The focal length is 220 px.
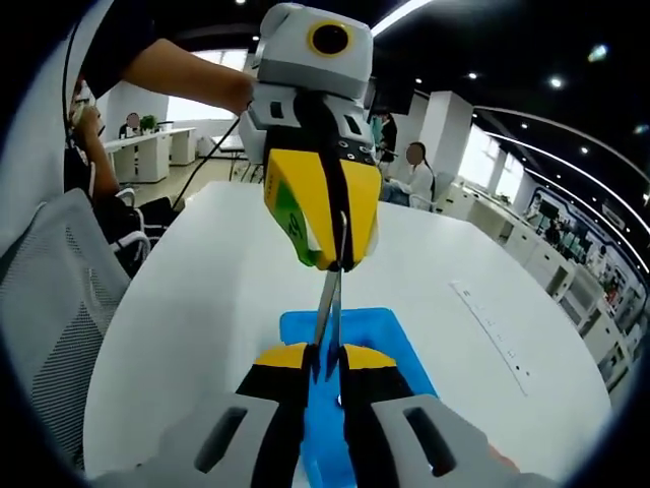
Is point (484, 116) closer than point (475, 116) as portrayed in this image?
Yes

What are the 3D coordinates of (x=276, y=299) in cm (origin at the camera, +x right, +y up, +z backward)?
(-6.6, -6.6, -27.1)

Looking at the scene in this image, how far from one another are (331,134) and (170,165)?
14.608 feet

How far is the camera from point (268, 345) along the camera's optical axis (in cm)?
21.0

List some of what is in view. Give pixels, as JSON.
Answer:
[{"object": "slim steel tweezers", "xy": [327, 295]}]

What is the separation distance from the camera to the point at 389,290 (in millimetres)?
338

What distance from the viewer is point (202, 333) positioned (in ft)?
0.64

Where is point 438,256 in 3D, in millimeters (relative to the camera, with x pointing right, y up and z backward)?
(280, -20, -489)

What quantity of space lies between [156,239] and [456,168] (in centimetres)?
459.0

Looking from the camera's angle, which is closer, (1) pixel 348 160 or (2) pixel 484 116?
(1) pixel 348 160

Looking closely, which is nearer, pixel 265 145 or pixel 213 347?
pixel 265 145

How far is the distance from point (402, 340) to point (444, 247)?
45.0 cm

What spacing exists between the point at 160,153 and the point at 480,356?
367.3 centimetres

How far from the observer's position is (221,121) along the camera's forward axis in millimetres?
3306

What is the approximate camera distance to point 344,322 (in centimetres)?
21.7

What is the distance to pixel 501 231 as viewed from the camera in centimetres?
241.1

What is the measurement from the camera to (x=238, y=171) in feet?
10.19

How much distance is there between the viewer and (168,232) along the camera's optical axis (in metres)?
0.33
